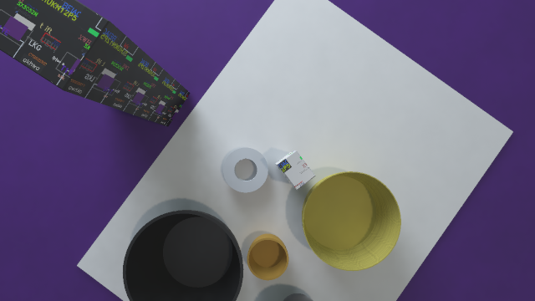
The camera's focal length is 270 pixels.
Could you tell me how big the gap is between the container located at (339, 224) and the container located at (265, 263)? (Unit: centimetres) 3.1 cm
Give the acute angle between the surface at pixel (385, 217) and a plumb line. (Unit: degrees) 9 deg
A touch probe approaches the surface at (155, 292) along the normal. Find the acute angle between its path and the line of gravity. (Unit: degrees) 75 deg
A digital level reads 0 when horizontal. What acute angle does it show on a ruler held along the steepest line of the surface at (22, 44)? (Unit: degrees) 0 deg
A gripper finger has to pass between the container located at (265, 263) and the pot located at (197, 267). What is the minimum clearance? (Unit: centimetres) 0.9 cm
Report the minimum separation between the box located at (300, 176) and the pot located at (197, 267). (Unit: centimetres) 9.3 cm
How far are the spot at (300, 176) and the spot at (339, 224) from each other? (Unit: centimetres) 13.2 cm
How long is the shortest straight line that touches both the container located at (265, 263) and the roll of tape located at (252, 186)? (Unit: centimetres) 6.3 cm
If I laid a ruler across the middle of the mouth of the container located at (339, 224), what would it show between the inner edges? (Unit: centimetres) 12.1 cm
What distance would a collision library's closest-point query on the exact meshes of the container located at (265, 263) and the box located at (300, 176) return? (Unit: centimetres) 7.4 cm
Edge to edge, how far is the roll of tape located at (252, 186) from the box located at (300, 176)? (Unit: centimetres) 1.1 cm
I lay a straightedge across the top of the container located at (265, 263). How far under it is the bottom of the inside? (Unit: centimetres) 3.1 cm
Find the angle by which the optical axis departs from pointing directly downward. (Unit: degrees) 2 deg
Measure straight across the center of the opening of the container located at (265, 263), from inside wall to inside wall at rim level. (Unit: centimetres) 5.1 cm
